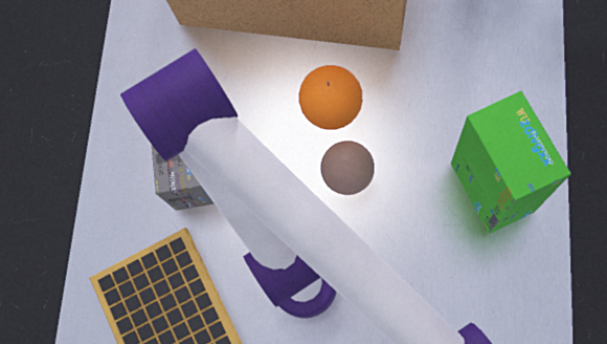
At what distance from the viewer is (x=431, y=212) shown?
80.9cm

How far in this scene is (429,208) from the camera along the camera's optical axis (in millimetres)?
811

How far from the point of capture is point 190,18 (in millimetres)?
899

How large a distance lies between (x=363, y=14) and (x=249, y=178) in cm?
38.1

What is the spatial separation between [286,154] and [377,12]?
0.208 metres

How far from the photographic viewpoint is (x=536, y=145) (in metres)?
0.656

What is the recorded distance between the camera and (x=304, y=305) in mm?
757

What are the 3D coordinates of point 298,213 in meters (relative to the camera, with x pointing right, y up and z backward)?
(-0.003, -0.032, -0.510)

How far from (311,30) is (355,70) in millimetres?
76

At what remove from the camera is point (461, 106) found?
33.30 inches

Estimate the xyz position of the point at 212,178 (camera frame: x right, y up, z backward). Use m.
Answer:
(-0.071, -0.006, -0.531)

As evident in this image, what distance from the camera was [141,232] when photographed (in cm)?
84.1

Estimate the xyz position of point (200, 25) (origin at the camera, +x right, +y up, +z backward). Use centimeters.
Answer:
(-13.8, 19.6, -91.4)

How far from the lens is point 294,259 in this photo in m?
0.612

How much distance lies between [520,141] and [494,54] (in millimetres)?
239

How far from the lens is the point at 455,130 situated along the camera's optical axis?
83.7 cm
